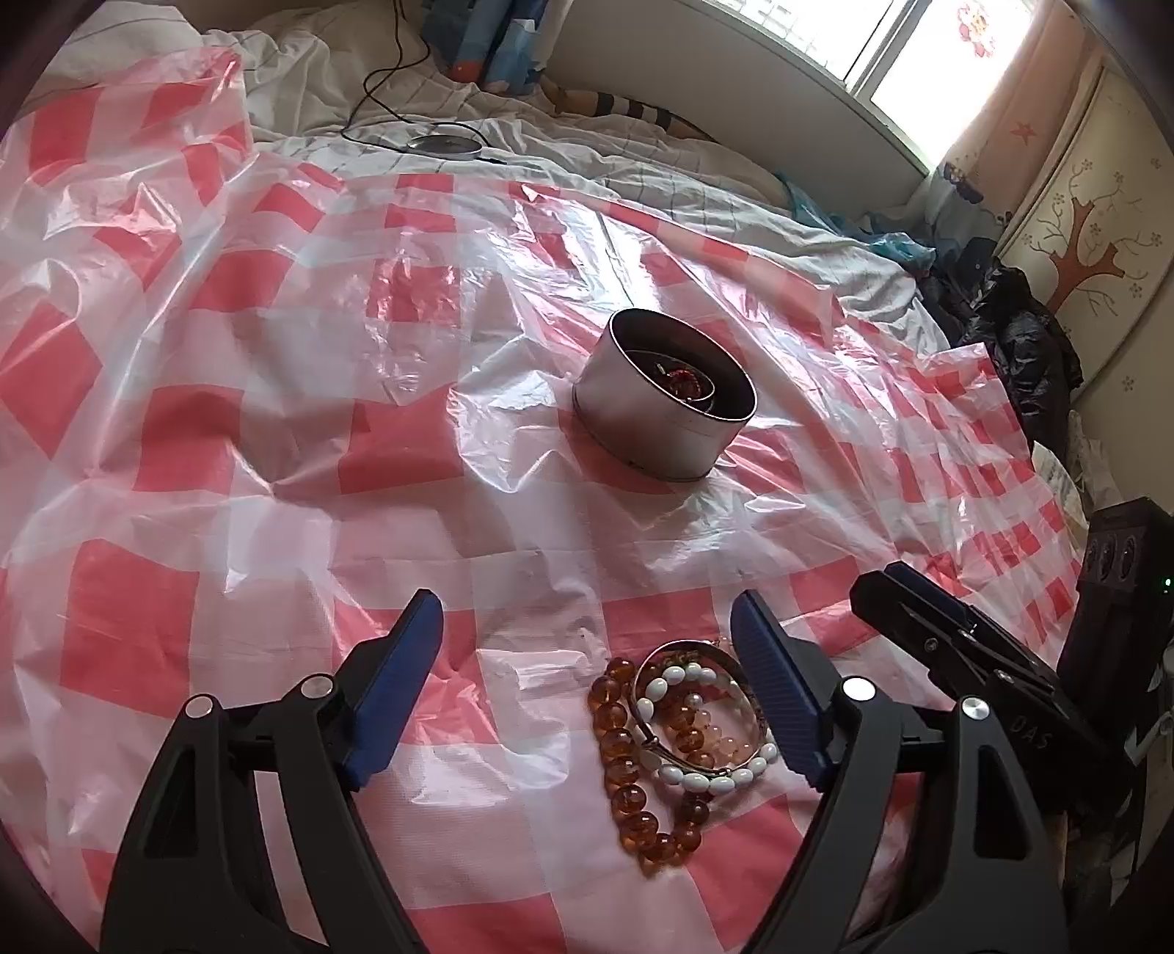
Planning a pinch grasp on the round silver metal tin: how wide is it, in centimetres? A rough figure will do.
9 centimeters
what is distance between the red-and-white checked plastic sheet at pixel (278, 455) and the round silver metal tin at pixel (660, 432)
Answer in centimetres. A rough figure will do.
18 centimeters
